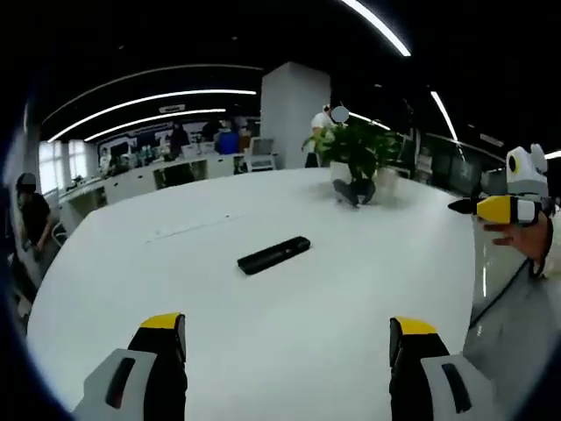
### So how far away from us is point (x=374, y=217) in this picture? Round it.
Looks like 54 centimetres.

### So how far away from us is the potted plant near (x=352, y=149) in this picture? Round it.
Looks like 62 centimetres.

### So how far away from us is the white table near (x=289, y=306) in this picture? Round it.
Looks like 24 centimetres.

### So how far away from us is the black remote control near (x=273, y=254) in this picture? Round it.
Looks like 34 centimetres.

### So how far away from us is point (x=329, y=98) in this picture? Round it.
Looks like 257 centimetres.

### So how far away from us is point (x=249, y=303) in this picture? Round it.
Looks like 25 centimetres.

